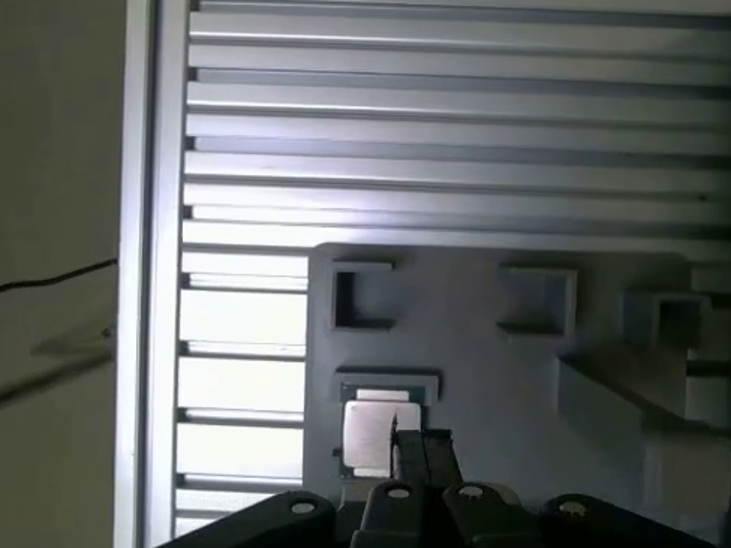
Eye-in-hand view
The spot at pixel <498, 169> has a depth from the camera of 0.338 m.
From where the picture was taken, the spot at pixel <382, 319> is about 0.336 m away.
The z-distance from the camera to the spot at pixel <701, 110> is 0.332 m.
The camera sees the spot at pixel <128, 449> at a depth of 0.349 m.
Measured from the camera, the farther of the spot at pixel <544, 42> and the spot at pixel <68, 496> is the spot at pixel <68, 496>.
By my estimate, the spot at pixel <336, 526> is 0.110 m from the camera.
